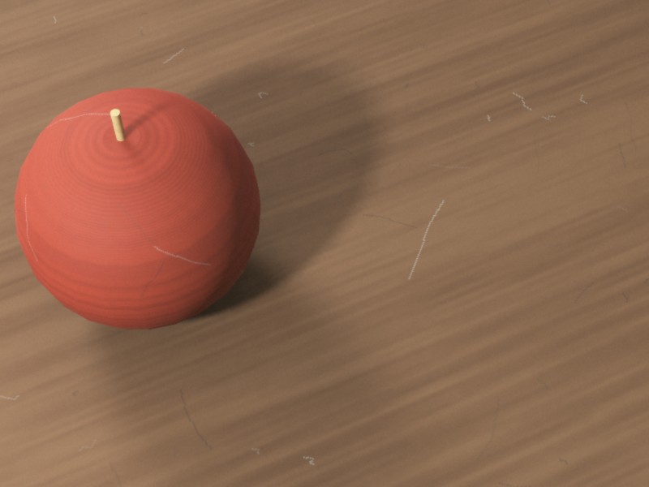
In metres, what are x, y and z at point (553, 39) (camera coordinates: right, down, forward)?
(0.080, -0.071, 0.441)

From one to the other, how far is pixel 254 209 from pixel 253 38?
11.0 cm

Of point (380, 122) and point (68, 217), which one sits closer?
point (68, 217)

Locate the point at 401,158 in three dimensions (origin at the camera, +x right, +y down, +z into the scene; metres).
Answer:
(0.025, -0.028, 0.413)

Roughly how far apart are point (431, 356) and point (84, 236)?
107 millimetres

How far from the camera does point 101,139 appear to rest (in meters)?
0.338

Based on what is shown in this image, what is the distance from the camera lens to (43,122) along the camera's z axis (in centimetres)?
42.6

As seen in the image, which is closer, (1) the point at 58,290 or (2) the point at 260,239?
(1) the point at 58,290

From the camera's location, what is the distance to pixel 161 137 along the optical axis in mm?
339

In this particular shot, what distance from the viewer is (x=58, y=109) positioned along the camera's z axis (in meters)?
0.429

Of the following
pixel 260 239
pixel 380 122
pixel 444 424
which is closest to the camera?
pixel 444 424

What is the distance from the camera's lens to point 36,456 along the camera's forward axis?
35.6 cm

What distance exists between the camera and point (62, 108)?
1.408 feet

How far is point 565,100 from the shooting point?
0.425 meters

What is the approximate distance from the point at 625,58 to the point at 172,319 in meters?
0.187

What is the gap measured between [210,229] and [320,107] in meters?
0.101

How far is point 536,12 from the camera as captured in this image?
0.448m

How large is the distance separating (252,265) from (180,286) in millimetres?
52

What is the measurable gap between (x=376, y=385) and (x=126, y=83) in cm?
14.5

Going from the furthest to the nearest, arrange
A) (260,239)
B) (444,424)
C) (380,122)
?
(380,122) → (260,239) → (444,424)

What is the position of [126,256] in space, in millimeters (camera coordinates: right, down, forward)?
(-52, 3, 332)

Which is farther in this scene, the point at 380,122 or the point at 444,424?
the point at 380,122

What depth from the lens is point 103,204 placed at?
331mm
